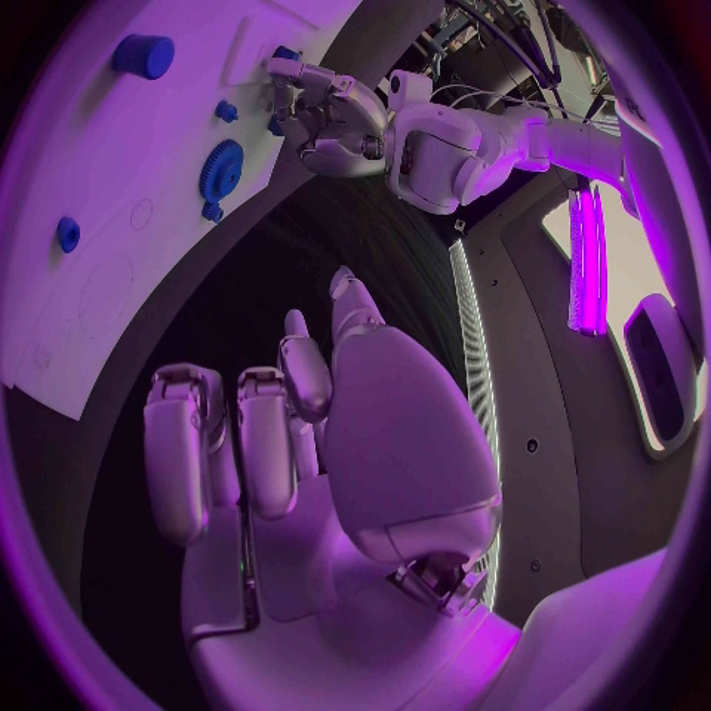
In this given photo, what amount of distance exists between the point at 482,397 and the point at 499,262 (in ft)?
4.53

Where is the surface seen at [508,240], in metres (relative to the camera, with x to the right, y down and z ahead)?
(1.945, -1.123, 1.830)

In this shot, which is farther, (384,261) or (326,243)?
(384,261)

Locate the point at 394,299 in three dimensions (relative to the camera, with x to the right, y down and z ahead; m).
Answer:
(0.272, -0.268, 1.174)

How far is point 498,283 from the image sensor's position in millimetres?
1732

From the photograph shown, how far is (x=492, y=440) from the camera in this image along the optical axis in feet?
3.77

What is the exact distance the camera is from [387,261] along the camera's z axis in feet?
4.19

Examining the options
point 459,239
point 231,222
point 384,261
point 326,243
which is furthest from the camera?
point 459,239

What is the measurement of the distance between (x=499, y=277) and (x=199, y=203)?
96.57 inches

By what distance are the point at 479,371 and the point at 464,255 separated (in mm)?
1549

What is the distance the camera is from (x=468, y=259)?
2.27 meters

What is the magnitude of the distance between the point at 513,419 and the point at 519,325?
71.3 cm

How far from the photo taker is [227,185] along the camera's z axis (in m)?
0.17

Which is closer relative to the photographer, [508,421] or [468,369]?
[508,421]

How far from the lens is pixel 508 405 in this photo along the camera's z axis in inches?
46.63

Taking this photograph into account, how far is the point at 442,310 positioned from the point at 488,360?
0.55 m

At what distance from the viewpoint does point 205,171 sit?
5.30 inches

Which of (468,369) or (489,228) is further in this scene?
(489,228)

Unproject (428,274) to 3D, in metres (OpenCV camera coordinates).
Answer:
(0.752, -0.614, 1.757)

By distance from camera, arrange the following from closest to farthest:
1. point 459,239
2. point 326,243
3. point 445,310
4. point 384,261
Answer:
point 326,243
point 384,261
point 445,310
point 459,239

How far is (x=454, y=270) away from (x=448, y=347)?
1393mm

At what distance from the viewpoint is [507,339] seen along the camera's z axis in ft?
4.63

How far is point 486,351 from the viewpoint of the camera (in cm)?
153.7
